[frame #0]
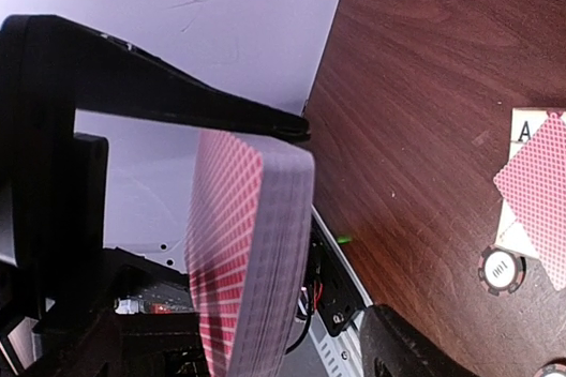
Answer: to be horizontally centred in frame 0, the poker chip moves left.
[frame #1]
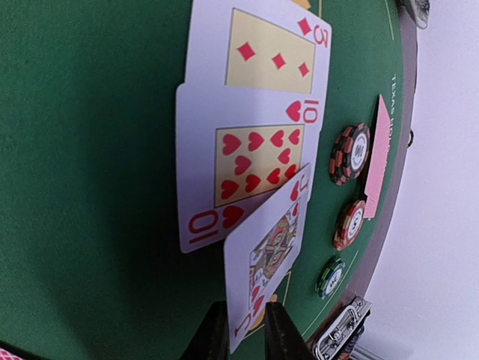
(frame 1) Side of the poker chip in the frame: right.
